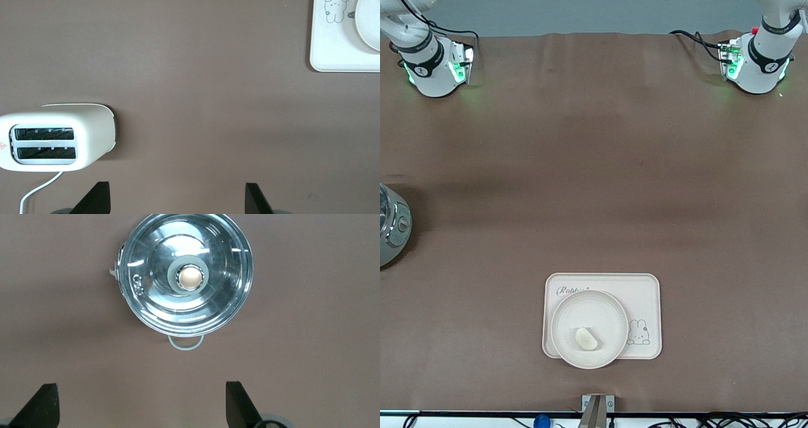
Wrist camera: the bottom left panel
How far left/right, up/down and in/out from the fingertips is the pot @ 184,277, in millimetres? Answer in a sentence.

The gripper-frame move from the fingertips to the pot @ 184,277 is 50 millimeters right, 37 millimeters up and 284 millimeters forward.

